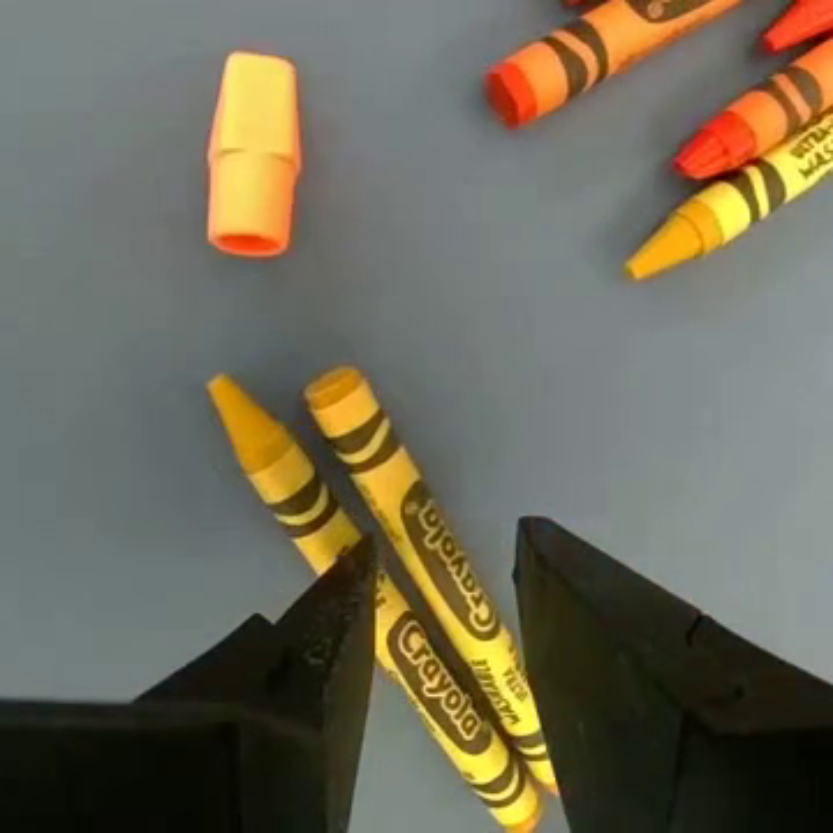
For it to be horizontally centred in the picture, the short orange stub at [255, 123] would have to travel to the right.
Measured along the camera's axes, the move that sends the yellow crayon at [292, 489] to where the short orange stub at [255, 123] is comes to 0.3 cm left, 4.6 cm up and 1.5 cm back.
